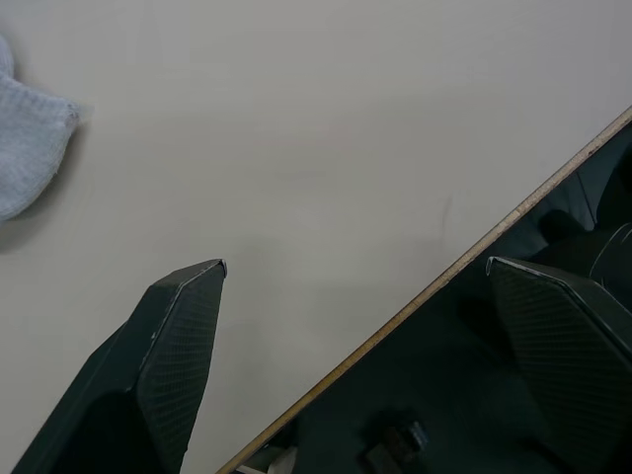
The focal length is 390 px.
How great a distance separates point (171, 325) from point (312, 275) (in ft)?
0.224

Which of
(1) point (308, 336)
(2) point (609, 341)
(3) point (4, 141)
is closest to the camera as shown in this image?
(2) point (609, 341)

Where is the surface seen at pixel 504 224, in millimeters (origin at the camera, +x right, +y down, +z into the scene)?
(61, -4, 127)

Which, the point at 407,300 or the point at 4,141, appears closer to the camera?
the point at 407,300

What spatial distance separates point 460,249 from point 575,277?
0.169 feet

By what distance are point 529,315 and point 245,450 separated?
0.089 meters

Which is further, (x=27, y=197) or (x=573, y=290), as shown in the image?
(x=27, y=197)

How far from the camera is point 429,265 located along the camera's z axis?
4.99 inches

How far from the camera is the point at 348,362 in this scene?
12.0 centimetres

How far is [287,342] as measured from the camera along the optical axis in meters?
0.123

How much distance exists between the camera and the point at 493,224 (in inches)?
5.03

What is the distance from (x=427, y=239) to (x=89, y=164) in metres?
0.144

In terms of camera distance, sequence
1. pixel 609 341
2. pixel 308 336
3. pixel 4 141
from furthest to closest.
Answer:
pixel 4 141 → pixel 308 336 → pixel 609 341

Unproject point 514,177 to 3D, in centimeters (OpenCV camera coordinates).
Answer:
(6.7, -2.0, 13.1)

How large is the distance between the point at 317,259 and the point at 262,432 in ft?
0.184

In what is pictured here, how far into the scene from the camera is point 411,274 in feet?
0.416

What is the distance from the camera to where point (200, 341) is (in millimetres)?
80

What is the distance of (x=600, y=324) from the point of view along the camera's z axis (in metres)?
0.063

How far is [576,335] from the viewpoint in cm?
6.8

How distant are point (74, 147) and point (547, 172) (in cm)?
19.2

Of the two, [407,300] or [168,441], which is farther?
[407,300]

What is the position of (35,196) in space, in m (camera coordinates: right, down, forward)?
(-0.117, -0.017, 0.159)

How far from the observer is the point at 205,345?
83 millimetres
